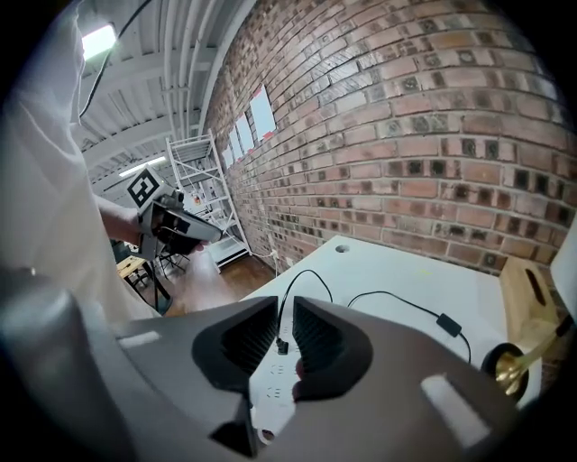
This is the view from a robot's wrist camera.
**Question:** Could you tell me how far apart the surface at (396, 141) and the surface at (376, 256) really are?
**Answer:** Around 0.383 m.

**Question:** Depth reading at the black plug at (281, 346)?
**Answer:** Around 0.224 m.

